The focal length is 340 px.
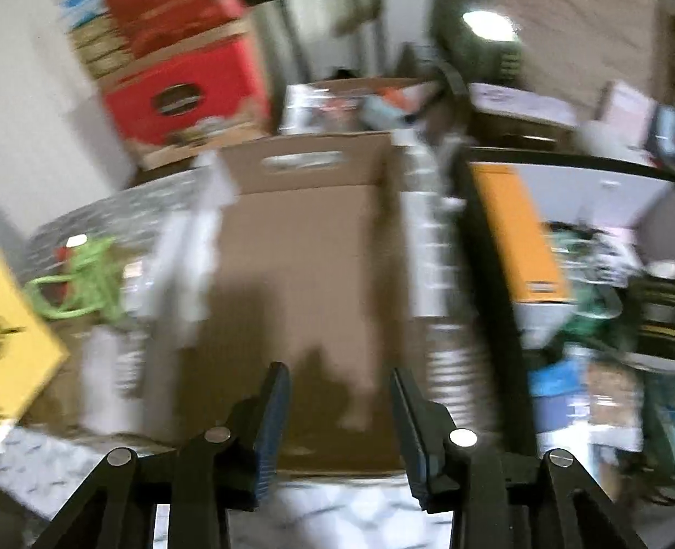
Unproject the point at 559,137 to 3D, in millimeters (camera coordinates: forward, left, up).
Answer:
(362, -303, 190)

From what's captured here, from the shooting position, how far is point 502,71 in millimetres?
426

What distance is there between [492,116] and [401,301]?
0.346 meters

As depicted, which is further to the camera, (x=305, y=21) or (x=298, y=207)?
(x=305, y=21)

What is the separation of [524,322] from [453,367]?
5.7 centimetres

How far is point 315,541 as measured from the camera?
0.158m

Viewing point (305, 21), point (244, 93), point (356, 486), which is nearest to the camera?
point (356, 486)

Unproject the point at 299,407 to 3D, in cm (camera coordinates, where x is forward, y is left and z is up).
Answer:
(20.5, 2.5, -8.6)

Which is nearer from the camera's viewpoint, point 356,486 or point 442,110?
point 356,486

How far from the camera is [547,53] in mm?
541

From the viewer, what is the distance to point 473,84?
0.434 metres

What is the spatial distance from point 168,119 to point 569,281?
75.0cm

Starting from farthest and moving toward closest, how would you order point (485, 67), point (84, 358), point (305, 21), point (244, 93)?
point (305, 21), point (244, 93), point (485, 67), point (84, 358)

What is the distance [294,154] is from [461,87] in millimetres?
382

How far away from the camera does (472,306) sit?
0.769ft

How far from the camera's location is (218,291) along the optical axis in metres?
0.265

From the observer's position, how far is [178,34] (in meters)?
0.521

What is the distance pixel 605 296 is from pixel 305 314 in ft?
0.799

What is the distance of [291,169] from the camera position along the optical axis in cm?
30.0

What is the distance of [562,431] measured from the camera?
179 millimetres

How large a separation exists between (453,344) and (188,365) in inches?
7.66

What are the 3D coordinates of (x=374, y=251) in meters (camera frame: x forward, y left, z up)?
(0.267, -0.029, 0.019)

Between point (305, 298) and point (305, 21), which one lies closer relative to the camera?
point (305, 298)
